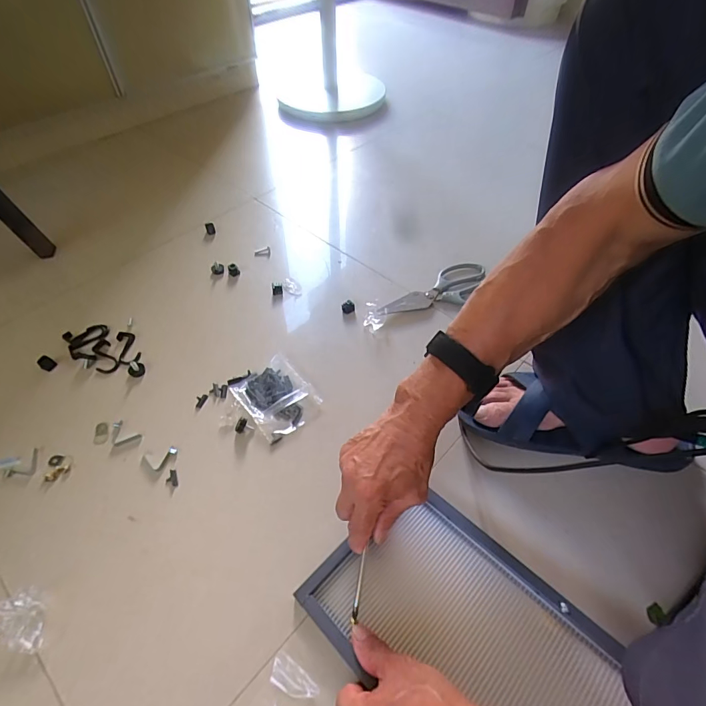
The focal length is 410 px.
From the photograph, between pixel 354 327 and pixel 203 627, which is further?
pixel 354 327

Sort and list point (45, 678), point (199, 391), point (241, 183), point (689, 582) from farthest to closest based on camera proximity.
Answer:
point (241, 183) → point (199, 391) → point (689, 582) → point (45, 678)

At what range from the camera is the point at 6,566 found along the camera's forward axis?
1.346 feet

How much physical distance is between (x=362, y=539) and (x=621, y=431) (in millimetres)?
300

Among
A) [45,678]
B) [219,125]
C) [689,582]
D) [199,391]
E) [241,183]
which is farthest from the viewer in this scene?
[219,125]

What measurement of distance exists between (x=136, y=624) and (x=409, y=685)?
25.5 centimetres

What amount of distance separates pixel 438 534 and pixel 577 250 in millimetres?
303

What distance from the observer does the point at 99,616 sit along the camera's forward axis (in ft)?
1.264

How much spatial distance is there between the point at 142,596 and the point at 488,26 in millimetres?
1843

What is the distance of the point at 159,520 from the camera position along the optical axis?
0.439 meters

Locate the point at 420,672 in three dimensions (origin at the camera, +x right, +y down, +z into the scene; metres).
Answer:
(0.050, 0.238, 0.308)

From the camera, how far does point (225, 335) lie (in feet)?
1.980

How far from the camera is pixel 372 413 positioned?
52.7cm

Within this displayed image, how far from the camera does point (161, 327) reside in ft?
2.003

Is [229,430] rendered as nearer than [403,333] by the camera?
Yes

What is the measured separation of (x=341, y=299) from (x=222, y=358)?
198 millimetres

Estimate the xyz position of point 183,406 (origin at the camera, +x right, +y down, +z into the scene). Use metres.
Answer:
(-0.217, 0.068, 0.530)

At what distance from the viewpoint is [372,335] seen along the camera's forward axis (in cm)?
60.5

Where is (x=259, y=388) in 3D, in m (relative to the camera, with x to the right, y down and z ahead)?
(-0.122, 0.047, 0.537)

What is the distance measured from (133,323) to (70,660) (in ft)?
1.338

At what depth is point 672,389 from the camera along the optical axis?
41.6cm

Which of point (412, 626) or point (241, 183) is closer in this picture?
point (412, 626)

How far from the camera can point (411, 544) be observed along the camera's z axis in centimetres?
42.7
